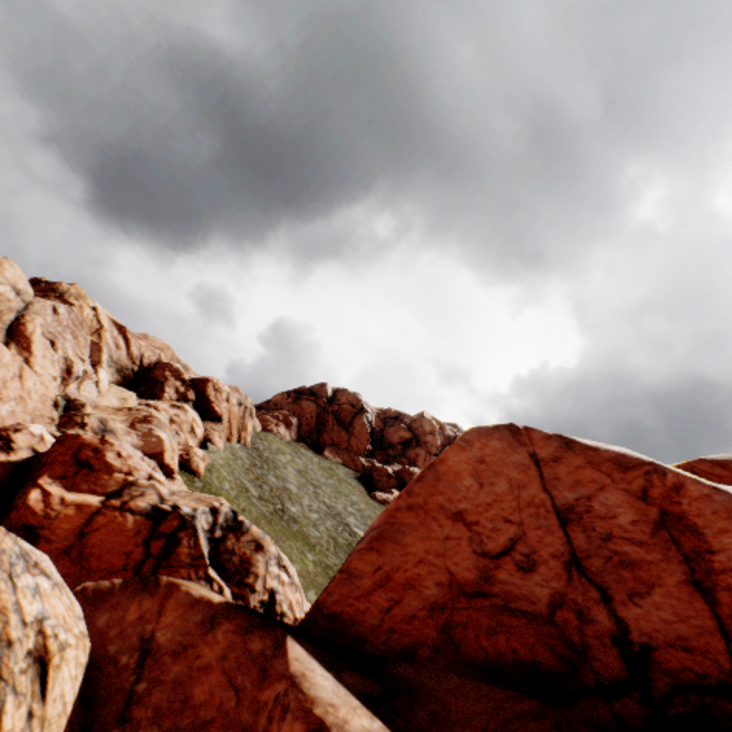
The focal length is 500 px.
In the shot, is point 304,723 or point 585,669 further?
point 585,669

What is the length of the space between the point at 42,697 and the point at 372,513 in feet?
157

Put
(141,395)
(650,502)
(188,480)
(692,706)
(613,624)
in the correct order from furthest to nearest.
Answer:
(141,395) → (188,480) → (650,502) → (613,624) → (692,706)

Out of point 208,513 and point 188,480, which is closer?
point 208,513

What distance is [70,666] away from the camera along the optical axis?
32.9ft

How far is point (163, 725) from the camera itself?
10534 mm

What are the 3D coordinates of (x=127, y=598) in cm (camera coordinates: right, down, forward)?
(-659, 647, 1312)

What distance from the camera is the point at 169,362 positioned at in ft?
155

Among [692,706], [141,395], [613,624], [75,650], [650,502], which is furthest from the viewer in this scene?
[141,395]

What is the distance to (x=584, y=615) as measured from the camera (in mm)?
16571

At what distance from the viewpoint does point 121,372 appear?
146 feet

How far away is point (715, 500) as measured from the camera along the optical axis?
55.6ft

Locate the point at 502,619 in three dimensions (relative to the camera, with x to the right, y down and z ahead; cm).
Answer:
(465, 877, 1648)

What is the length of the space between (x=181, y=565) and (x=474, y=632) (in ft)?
33.0

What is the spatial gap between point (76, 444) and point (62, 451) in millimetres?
492

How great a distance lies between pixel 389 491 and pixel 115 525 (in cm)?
4999

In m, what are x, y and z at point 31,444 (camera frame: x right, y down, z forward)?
(-13.36, 3.25, 19.30)

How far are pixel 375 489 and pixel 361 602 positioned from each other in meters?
48.0

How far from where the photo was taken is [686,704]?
14.4m

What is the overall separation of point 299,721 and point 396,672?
456 centimetres

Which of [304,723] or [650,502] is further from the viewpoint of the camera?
[650,502]

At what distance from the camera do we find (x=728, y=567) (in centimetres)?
1576

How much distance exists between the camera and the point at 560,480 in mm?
20000
